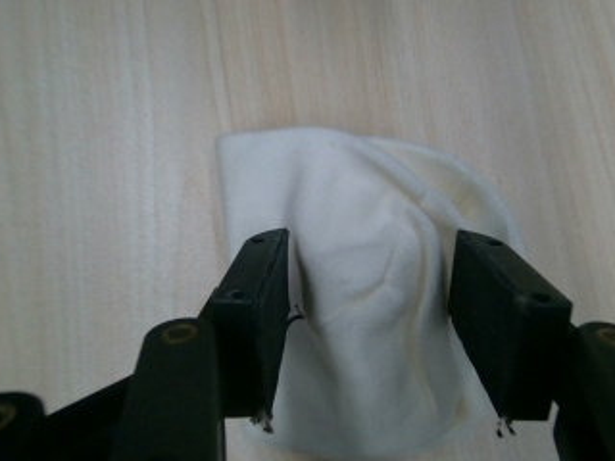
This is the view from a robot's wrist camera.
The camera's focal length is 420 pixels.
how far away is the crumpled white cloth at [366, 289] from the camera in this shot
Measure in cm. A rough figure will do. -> 9 centimeters.
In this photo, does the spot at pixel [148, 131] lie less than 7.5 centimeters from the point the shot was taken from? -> no
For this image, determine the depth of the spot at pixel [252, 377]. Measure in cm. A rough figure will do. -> Roughly 7 centimeters from the viewpoint.
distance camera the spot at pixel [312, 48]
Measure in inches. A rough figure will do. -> Approximately 6 inches.
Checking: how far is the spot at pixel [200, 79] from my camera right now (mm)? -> Close to 142 millimeters.
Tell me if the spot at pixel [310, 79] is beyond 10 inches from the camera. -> no
